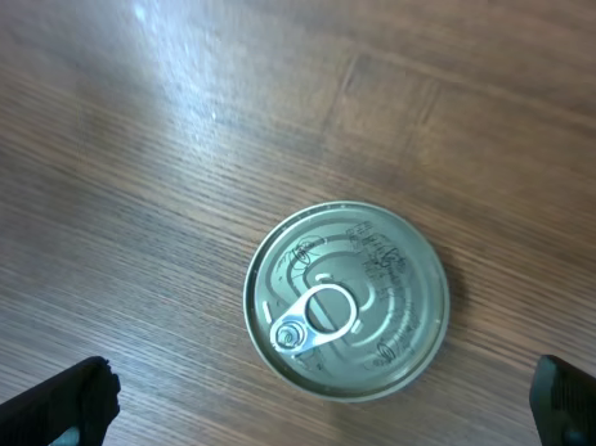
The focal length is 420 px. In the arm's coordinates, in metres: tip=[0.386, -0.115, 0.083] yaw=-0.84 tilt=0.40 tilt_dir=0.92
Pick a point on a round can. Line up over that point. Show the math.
Round can: at (346, 288)
Going straight down, the gripper lands at: (334, 312)
Error right in the image ≈ 0.004 m
Error up in the image ≈ 0.009 m
Image right, in the arm's axes = (cos(yaw), sin(yaw)) = (cos(-0.84), sin(-0.84)) = (0.667, -0.745)
Image up, in the arm's axes = (-sin(yaw), cos(yaw)) = (0.745, 0.667)
Move = error right × image right + error up × image up = 0.004 × (0.667, -0.745) + 0.009 × (0.745, 0.667) = (0.009, 0.003) m
Target = tip + move = (0.386, -0.115) + (0.009, 0.003) = (0.395, -0.112) m
Distance to move = √(0.009² + 0.003²) = 0.009 m
Lined up to begin with (within 0.02 m)? 0.009 < 0.02, so yes
